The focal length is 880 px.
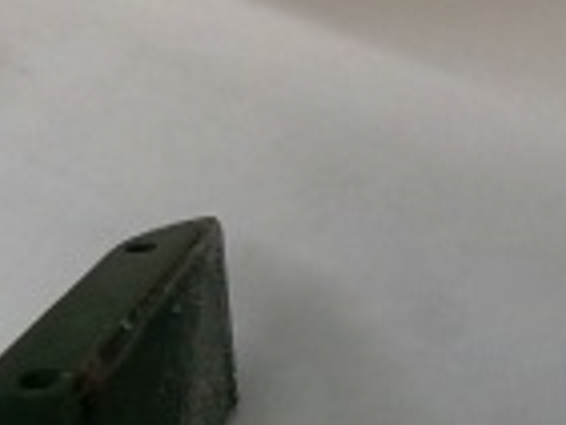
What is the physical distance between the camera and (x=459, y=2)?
0.431ft

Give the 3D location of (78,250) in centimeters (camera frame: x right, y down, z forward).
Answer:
(-2.6, 0.5, 12.1)

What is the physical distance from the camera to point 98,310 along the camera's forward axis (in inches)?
3.00

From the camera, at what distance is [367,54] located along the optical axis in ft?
0.424

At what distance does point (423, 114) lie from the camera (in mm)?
122

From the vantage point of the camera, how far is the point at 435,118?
12.2cm

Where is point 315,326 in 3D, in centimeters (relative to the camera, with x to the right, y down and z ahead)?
(0.4, 1.4, 10.9)

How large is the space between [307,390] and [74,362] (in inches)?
1.66

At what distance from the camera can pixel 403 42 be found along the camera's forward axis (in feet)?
0.424

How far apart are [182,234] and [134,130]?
0.136 feet

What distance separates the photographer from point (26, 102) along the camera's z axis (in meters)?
0.135

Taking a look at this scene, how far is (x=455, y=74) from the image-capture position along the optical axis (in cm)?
12.5

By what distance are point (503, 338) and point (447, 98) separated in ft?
0.122

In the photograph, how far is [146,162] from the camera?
12.6cm

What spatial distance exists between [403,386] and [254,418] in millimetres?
18

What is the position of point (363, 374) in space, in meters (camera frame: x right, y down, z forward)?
(0.010, 0.020, 0.105)

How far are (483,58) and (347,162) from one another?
0.086ft
